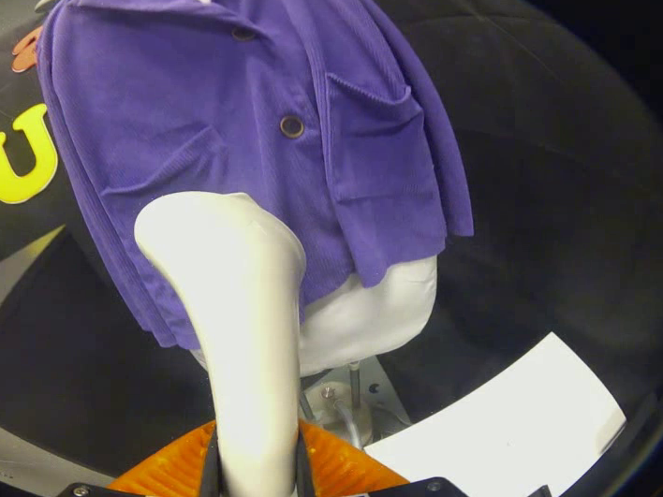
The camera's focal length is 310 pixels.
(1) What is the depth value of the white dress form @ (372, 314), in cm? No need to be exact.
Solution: 36
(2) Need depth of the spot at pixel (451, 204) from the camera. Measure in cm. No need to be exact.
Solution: 37
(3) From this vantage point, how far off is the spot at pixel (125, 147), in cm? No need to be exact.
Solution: 23
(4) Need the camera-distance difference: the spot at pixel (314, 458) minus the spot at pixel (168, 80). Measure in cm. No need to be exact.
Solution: -12
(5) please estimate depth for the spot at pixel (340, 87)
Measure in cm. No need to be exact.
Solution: 25
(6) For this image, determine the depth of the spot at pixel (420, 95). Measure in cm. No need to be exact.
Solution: 29
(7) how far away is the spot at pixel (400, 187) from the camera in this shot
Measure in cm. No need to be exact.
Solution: 32
